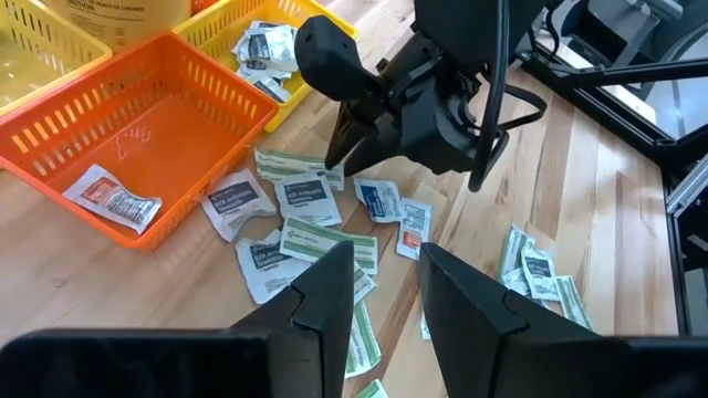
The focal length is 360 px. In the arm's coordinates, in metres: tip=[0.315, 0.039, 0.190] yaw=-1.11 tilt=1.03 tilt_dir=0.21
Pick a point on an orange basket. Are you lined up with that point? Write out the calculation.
Orange basket: pixel (158, 117)
Spot straight below the gripper: (271, 374)
Error right in the picture: about -0.128 m
Error up in the picture: about 0.190 m
Picture right, in the arm's axes = (cos(yaw), sin(yaw)) = (cos(-1.11), sin(-1.11)) = (0.445, -0.896)
Picture up, in the arm's axes = (-sin(yaw), cos(yaw)) = (0.896, 0.445)
Move = error right * picture right + error up * picture up = -0.128 * (0.445, -0.896) + 0.190 * (0.896, 0.445) = (0.113, 0.199) m
New position = tip + move = (0.315, 0.039) + (0.113, 0.199) = (0.428, 0.238) m
Length of the move = sqrt(0.113^2 + 0.199^2) = 0.229 m
Lined up (within 0.02 m)? 0.229 >= 0.02, so no
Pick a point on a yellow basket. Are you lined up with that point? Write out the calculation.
Yellow basket: pixel (215, 28)
Spot straight below the gripper: (271, 374)
Error right in the picture: about -0.105 m
Error up in the picture: about 0.277 m
Picture right, in the arm's axes = (cos(yaw), sin(yaw)) = (cos(-1.11), sin(-1.11)) = (0.445, -0.896)
Picture up, in the arm's axes = (-sin(yaw), cos(yaw)) = (0.896, 0.445)
Move = error right * picture right + error up * picture up = -0.105 * (0.445, -0.896) + 0.277 * (0.896, 0.445) = (0.201, 0.217) m
New position = tip + move = (0.315, 0.039) + (0.201, 0.217) = (0.516, 0.256) m
Length of the move = sqrt(0.201^2 + 0.217^2) = 0.296 m
Lined up (within 0.02 m)? 0.296 >= 0.02, so no
